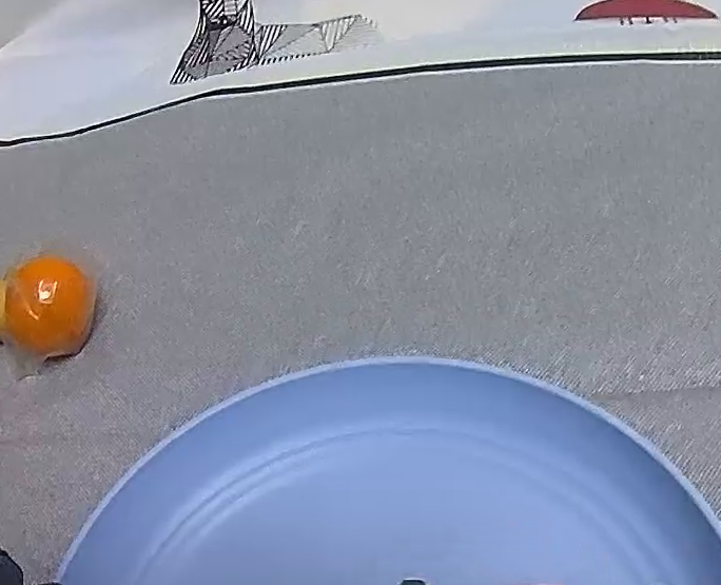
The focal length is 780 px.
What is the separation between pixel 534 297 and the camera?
11.10 inches

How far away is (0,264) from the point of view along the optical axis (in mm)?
362

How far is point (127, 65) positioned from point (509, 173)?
0.276 metres

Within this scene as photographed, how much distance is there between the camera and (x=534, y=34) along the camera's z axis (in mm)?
408

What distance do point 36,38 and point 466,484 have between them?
46.2 cm

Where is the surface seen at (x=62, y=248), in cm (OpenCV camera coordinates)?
(-14.3, -2.5, 35.8)

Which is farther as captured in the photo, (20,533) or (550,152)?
(550,152)

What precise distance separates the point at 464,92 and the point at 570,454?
21.7 centimetres

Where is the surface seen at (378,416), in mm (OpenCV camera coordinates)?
(5, 38, 242)

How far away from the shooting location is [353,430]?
243mm

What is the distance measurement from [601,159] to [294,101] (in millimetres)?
160

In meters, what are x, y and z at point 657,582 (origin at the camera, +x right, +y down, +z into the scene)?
(0.079, 0.078, 0.191)

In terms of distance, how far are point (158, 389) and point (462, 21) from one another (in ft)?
0.886

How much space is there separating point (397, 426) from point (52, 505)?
0.428 ft

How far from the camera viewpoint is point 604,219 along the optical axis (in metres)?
0.302

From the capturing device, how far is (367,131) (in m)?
0.370

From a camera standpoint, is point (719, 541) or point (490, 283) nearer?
point (719, 541)

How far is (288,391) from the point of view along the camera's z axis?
24.4 centimetres

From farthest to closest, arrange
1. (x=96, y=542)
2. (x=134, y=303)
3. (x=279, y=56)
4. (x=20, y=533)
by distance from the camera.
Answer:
(x=279, y=56) → (x=134, y=303) → (x=20, y=533) → (x=96, y=542)

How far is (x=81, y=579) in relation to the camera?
214 mm

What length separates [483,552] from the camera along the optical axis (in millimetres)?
213

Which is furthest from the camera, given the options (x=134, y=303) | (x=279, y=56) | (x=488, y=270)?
(x=279, y=56)

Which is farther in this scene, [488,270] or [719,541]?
[488,270]
